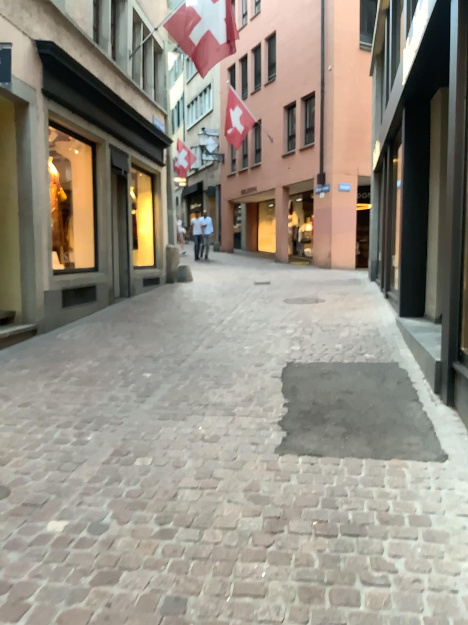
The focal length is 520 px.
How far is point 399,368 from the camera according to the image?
4.51 m

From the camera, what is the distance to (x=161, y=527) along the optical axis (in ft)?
7.43

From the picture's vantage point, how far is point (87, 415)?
11.9 ft

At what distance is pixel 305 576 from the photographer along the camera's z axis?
1.92 meters

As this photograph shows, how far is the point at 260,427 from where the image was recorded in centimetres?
335

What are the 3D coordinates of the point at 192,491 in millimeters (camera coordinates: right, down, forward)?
(-199, 908, 2578)

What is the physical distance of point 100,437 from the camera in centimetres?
326

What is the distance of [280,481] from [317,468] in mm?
235

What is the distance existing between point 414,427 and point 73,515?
2051 mm

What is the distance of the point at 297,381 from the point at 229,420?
101cm

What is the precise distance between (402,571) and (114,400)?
252cm

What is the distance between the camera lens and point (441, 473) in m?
2.66

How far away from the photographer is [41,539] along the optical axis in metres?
2.22

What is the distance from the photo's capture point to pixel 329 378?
14.3 ft

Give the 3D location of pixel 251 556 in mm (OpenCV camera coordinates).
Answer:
(70, 977, 2045)

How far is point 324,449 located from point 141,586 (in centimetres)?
140

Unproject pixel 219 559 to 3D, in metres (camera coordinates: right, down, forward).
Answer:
(-0.05, 0.98, 2.04)
